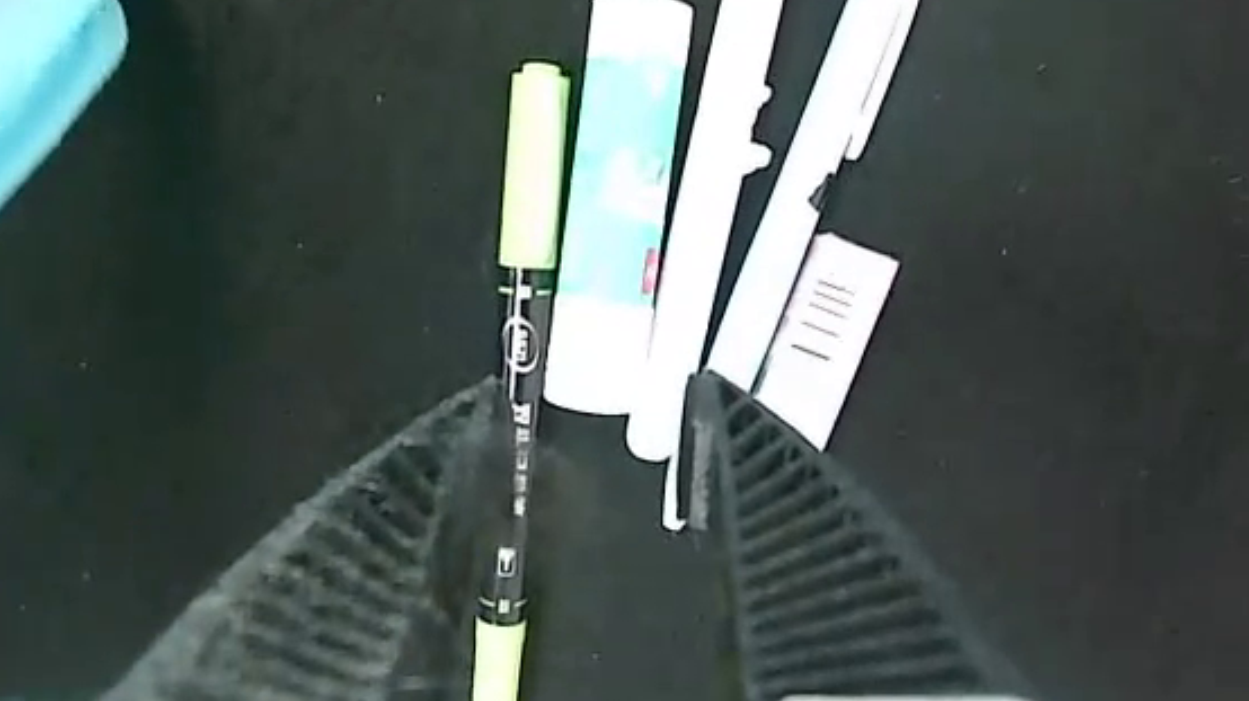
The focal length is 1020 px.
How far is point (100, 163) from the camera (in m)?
0.207
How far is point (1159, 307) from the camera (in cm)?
22.6
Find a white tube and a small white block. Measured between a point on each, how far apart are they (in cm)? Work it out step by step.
White tube: pixel (614, 201), depth: about 19.9 cm
Small white block: pixel (828, 325), depth: about 21.9 cm
Offset in the image plane: about 5.3 cm
Depth offset = 21.9 - 19.9 = 2.0 cm
Distance = sqrt(offset in the image plane^2 + depth offset^2) = sqrt(5.3^2 + 2.0^2) = 5.7 cm
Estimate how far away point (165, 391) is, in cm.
21.3
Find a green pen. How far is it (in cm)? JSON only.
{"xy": [517, 361], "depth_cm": 20.7}
